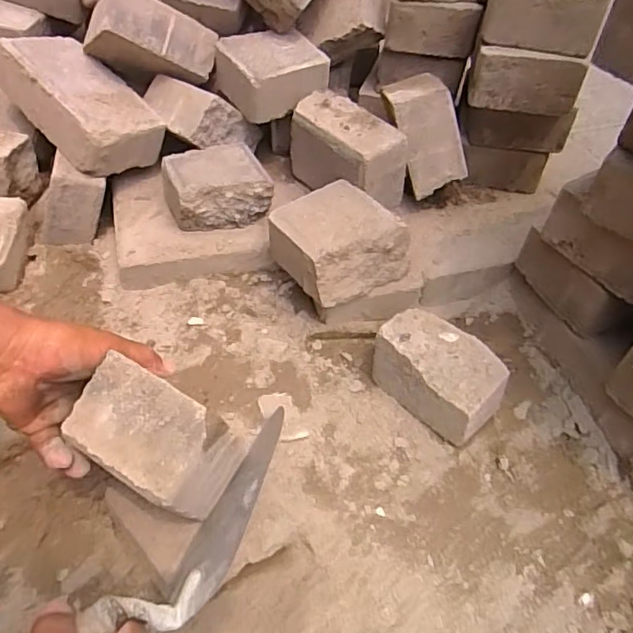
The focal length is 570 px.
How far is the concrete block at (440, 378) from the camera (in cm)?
54.3
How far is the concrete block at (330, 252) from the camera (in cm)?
60.1
